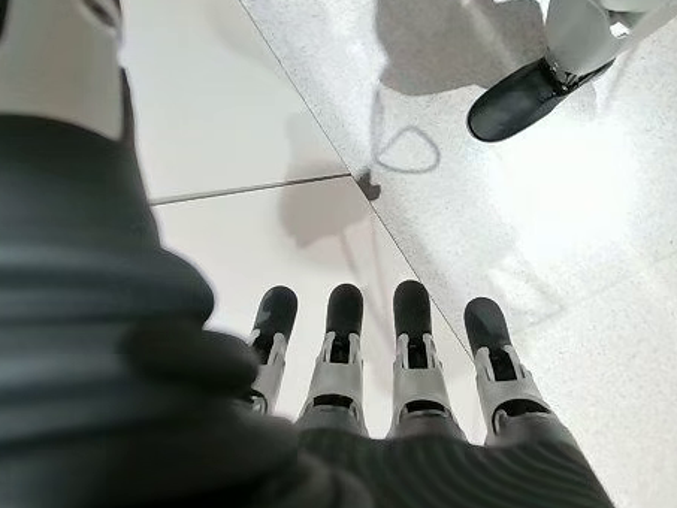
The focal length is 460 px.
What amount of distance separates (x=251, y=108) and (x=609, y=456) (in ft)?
1.901

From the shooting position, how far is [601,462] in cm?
59.2

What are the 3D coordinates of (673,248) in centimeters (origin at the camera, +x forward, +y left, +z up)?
(56.0, -40.2, 0.7)

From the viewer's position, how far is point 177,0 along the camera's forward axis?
1.093 ft

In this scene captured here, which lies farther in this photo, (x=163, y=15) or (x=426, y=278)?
(x=426, y=278)

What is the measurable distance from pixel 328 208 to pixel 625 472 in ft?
1.647

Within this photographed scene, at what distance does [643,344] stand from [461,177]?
296mm

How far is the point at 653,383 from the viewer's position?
0.578m

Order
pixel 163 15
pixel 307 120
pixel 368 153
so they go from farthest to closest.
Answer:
1. pixel 368 153
2. pixel 307 120
3. pixel 163 15

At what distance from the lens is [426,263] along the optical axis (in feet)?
2.033

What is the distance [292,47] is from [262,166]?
1.179 ft

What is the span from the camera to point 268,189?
0.298m

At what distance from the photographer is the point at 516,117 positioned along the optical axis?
0.530 metres

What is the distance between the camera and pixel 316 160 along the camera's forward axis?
42.5 centimetres

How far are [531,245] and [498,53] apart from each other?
0.243 metres

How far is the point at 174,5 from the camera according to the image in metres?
0.321

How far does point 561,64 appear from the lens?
439 mm

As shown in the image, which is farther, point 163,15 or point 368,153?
point 368,153

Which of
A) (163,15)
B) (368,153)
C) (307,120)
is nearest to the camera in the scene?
(163,15)

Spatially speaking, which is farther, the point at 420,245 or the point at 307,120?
the point at 420,245

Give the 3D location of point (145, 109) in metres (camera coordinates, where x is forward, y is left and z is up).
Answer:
(0.221, 0.090, 0.068)

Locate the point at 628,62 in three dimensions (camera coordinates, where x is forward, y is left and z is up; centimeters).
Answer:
(52.7, -34.0, 22.6)

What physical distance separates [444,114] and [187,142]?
41.7cm
